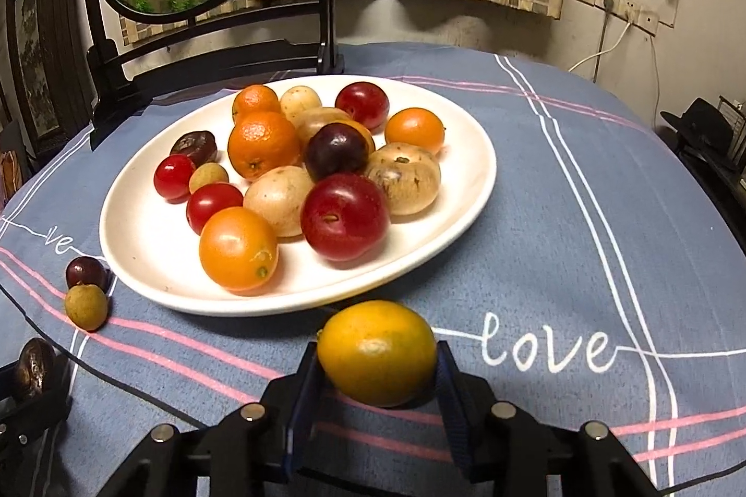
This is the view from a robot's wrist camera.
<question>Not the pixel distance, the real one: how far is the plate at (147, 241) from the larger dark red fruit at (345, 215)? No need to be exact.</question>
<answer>13 centimeters.</answer>
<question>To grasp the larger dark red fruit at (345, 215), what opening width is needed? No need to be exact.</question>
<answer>4 centimeters.</answer>
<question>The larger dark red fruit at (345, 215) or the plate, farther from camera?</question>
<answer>The plate.</answer>
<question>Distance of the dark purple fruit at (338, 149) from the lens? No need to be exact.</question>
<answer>14 centimeters.</answer>
